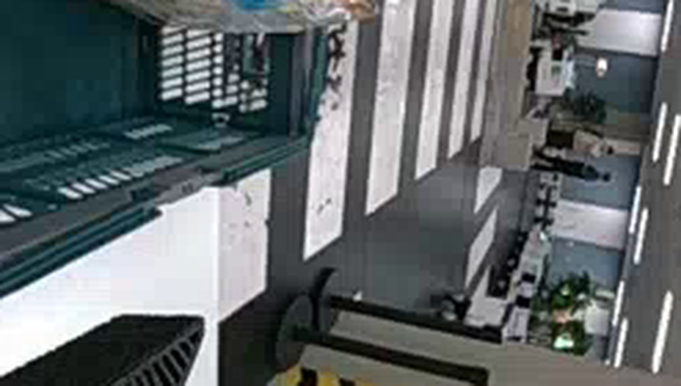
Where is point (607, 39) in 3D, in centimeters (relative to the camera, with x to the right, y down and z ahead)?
(628.1, -359.1, 1308.9)

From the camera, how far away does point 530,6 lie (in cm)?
734.2

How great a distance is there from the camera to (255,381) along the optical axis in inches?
101.05

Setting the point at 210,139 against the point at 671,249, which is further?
the point at 671,249

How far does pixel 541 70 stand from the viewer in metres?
8.59

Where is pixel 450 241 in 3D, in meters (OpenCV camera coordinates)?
(1.101, 0.474, 5.872)

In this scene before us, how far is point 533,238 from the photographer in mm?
12635

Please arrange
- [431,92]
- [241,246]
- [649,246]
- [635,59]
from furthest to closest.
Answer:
[635,59], [649,246], [431,92], [241,246]

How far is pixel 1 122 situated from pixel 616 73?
14.64 metres

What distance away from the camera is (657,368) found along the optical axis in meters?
7.99

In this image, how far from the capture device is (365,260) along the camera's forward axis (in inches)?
141.06

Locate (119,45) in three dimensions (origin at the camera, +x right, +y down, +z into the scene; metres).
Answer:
(-0.174, -0.120, 0.502)

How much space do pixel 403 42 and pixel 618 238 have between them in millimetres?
12351

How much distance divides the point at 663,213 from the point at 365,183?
8.01 metres

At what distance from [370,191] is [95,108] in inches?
116.24

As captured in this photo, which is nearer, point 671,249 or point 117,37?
point 117,37

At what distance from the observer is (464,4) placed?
4701 millimetres

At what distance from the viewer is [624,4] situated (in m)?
12.76

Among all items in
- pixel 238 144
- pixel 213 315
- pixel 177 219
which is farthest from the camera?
pixel 213 315

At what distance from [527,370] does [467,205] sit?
3.63m

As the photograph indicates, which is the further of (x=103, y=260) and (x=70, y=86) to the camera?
(x=103, y=260)

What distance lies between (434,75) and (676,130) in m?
7.23

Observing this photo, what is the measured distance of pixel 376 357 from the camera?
8.317ft
